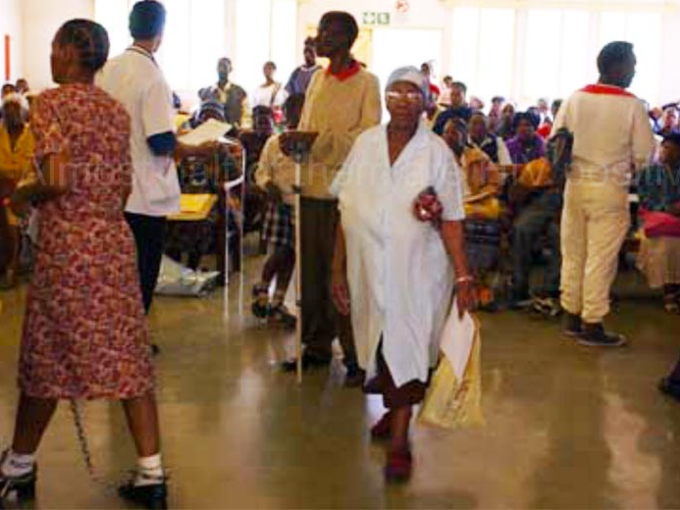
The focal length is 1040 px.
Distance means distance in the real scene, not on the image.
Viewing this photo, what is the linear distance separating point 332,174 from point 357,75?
0.44 metres

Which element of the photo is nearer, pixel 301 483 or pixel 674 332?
pixel 301 483

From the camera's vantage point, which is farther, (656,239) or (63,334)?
(656,239)

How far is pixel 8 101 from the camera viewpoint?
282 inches

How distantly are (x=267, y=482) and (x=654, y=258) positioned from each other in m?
3.68

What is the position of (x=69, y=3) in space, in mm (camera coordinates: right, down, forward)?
(-4042, -3759, 15681)

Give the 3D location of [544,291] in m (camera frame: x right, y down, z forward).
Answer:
(1.25, 0.23, 6.35)

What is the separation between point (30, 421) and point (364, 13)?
15487 millimetres

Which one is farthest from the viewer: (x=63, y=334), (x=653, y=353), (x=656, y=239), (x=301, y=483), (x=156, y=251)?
(x=656, y=239)

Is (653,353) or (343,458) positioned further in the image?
(653,353)

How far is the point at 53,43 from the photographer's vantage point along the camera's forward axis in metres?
2.99

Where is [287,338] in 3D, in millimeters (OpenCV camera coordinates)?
(-276, 437, 5443)

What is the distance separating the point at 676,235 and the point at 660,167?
63 centimetres

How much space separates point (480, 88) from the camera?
60.4 feet

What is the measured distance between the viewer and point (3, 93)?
11.9 metres

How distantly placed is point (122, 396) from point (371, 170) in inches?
43.4

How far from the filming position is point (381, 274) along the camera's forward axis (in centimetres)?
342

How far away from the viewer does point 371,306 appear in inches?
136

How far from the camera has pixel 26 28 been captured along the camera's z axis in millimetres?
15392

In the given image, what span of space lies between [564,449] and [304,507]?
111 centimetres

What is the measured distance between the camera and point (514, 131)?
8.51 m

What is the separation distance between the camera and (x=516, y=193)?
651cm

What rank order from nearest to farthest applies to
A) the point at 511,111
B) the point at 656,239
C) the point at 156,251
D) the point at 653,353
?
the point at 156,251, the point at 653,353, the point at 656,239, the point at 511,111
